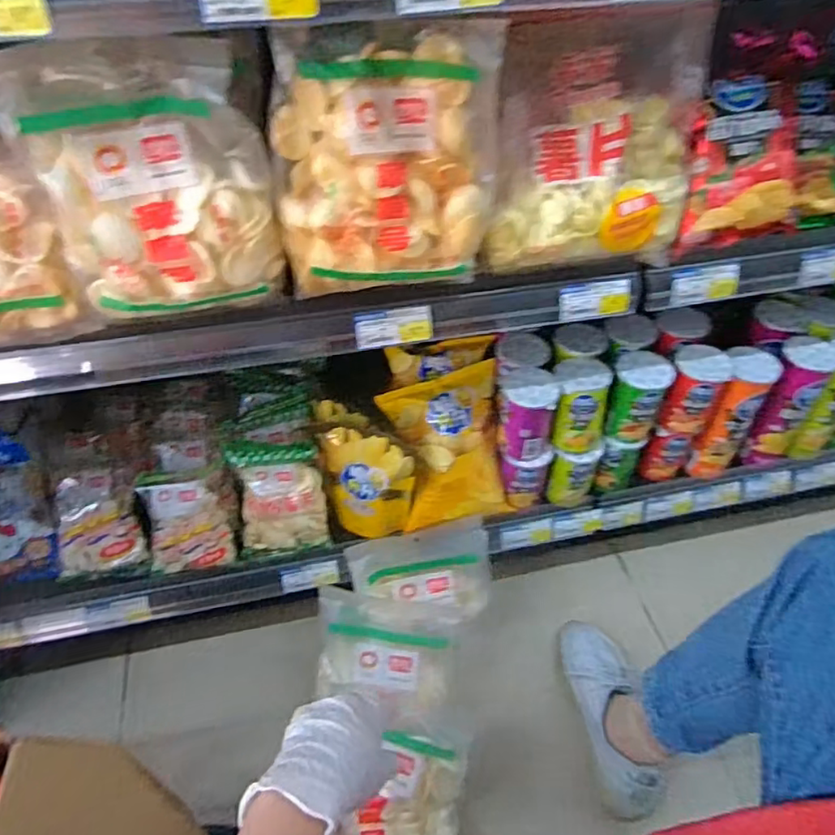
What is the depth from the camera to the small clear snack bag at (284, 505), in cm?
82.0
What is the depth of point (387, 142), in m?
0.500
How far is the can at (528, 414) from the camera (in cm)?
81.8
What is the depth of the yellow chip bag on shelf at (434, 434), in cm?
85.2
